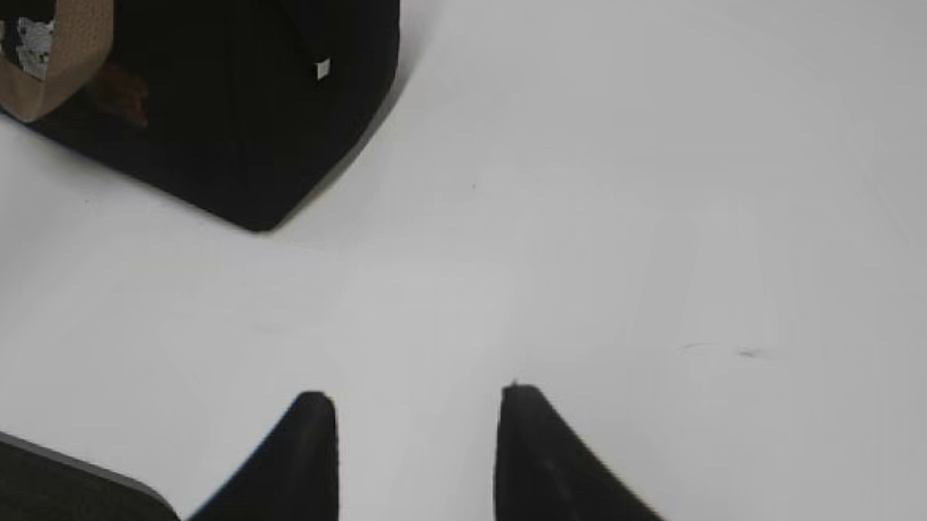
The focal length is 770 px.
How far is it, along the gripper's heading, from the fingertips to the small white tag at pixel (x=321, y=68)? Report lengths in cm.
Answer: Estimated 30.6 centimeters.
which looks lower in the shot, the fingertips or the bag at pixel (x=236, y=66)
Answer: The fingertips are lower in the shot.
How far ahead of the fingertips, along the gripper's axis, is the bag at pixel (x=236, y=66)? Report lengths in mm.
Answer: About 275 millimeters.
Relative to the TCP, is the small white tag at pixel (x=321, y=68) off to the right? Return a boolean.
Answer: False
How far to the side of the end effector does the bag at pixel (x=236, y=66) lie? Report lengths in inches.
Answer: Something like 3.2 inches left.
